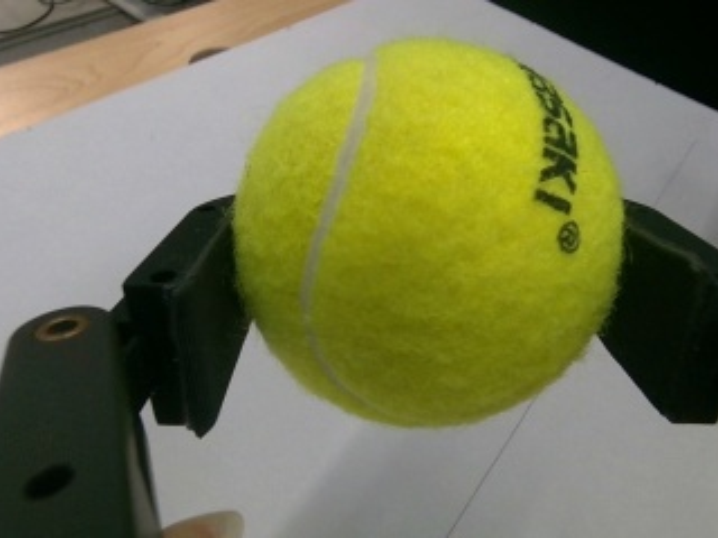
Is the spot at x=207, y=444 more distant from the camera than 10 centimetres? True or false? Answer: true
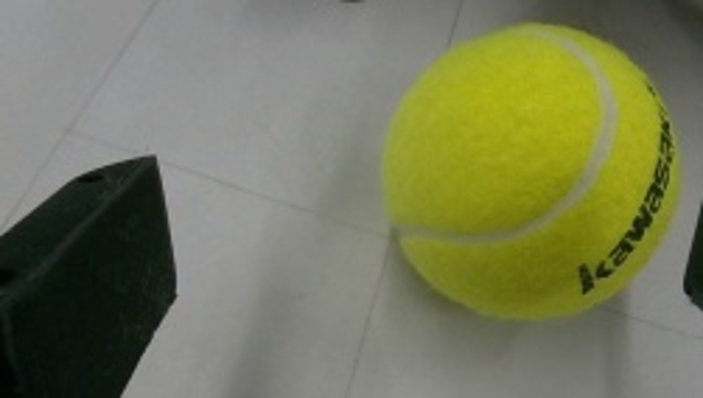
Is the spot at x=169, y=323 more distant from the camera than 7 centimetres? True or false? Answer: true
